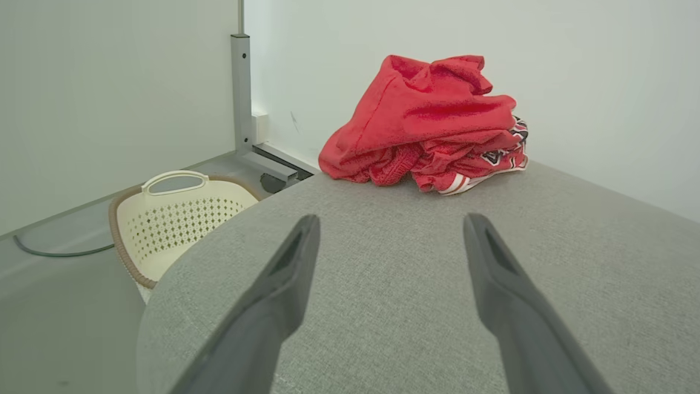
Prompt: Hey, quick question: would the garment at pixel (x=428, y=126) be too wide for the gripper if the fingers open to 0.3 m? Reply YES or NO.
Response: NO

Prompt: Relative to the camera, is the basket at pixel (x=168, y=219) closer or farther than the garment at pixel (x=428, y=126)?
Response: Farther

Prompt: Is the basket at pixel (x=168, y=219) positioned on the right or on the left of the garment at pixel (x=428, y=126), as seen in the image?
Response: Left

